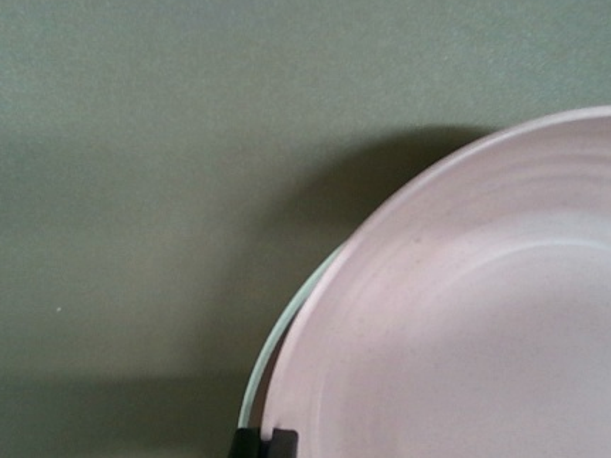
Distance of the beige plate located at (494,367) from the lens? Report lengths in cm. ~19.3 centimetres
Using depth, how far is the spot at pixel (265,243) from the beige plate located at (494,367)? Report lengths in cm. ~9.2 centimetres
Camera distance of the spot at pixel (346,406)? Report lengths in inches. ~7.0 inches
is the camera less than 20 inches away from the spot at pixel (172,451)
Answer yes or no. Yes
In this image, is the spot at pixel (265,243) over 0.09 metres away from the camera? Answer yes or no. Yes
